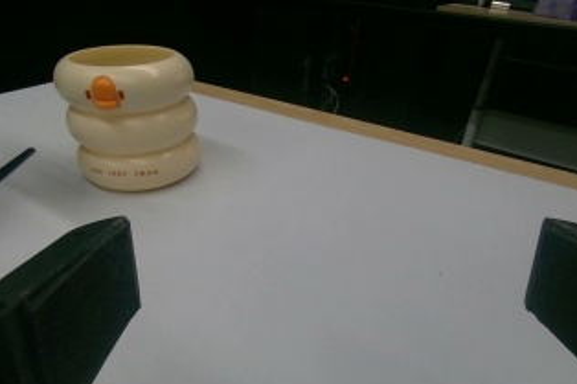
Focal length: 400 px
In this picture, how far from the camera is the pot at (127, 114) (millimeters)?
290 millimeters
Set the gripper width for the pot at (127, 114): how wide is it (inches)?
4 inches
